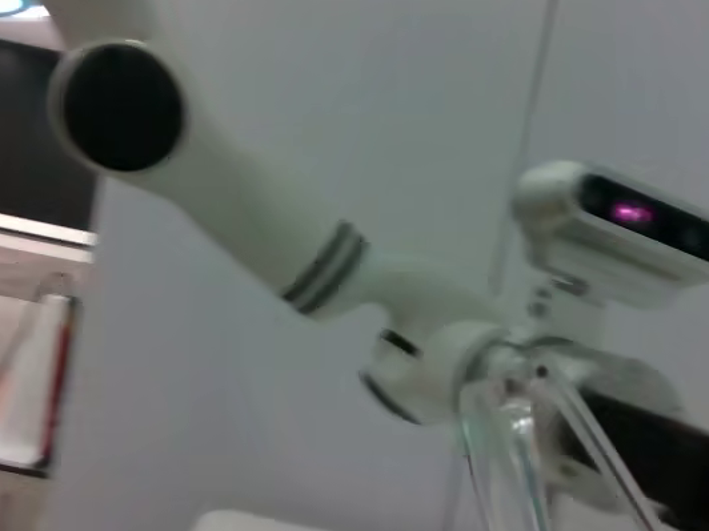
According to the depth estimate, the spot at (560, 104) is 729 millimeters from the camera.
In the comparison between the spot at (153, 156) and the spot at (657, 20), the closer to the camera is the spot at (153, 156).
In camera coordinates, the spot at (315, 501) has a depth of 775 millimeters.
